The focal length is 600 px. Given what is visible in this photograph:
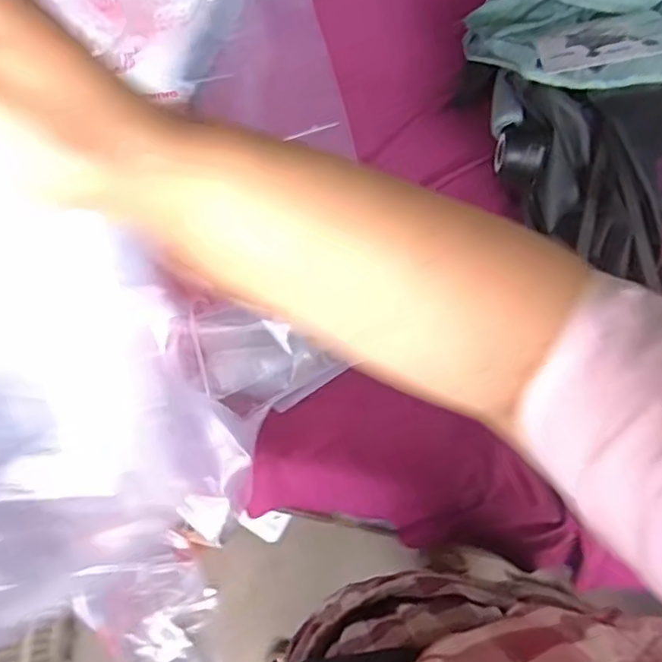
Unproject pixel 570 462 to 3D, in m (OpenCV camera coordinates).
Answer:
(0.098, 0.054, 0.253)

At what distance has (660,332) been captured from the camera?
24.2 cm

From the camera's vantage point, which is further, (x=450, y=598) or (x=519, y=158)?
(x=519, y=158)

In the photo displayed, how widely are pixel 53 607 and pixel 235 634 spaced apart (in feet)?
1.376

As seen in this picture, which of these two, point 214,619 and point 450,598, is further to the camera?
point 214,619

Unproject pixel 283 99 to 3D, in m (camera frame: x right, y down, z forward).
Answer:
(-0.072, -0.347, 0.868)

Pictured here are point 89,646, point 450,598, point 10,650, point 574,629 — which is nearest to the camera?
point 574,629

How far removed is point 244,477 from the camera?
0.594m

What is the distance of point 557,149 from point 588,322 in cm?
63.8

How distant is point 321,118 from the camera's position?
2.872ft

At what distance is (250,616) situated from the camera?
4.690 feet

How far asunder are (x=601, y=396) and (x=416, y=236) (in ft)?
0.318

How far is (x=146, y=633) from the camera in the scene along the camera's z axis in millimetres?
1277

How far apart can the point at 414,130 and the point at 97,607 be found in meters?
1.193

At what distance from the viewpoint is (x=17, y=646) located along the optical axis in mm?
1070

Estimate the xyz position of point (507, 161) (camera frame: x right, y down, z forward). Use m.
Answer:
(0.240, -0.234, 0.817)

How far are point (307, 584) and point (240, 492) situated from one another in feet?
3.230

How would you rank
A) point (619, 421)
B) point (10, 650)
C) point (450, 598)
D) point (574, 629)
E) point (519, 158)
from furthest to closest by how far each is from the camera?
point (10, 650) → point (519, 158) → point (450, 598) → point (574, 629) → point (619, 421)

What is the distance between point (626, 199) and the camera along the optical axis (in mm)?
814

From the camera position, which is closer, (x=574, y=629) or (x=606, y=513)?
(x=606, y=513)

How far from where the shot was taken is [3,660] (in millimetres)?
1028

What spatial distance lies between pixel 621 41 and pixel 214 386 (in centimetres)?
67.2

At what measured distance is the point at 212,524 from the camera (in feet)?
1.927
